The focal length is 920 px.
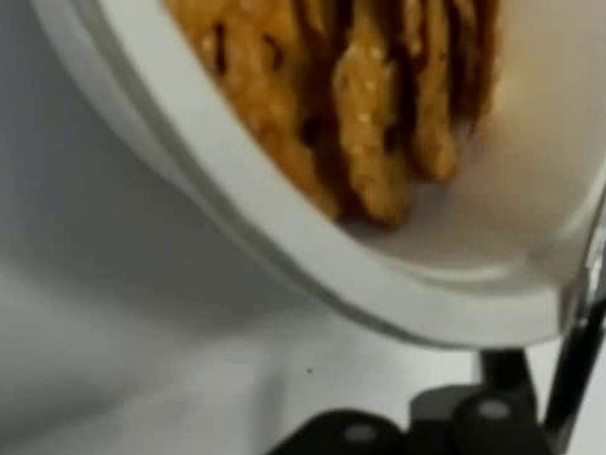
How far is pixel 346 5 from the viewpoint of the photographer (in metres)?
0.156

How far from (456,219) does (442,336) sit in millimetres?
54

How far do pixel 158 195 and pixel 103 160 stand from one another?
1.2cm

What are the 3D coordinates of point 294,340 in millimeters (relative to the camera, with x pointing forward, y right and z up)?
(188, -1, -23)

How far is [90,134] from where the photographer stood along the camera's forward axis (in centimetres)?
16.3

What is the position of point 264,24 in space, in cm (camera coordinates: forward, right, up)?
(14.8, -0.6, 3.2)

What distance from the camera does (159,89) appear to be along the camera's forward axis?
9.4 centimetres

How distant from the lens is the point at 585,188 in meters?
0.173

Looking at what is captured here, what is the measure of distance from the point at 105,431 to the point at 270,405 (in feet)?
0.117

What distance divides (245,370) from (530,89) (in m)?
0.084

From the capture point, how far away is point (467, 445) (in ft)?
0.379

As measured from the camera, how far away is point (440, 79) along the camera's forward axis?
6.46 inches

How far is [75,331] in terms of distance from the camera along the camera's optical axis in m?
0.158

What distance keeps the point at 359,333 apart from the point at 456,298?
0.251 ft

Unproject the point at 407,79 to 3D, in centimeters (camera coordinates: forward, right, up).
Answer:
(16.1, 1.9, 2.6)

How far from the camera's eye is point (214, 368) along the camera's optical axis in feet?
0.574

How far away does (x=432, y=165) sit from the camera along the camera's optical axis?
0.549 feet

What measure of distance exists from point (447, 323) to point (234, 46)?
0.052m
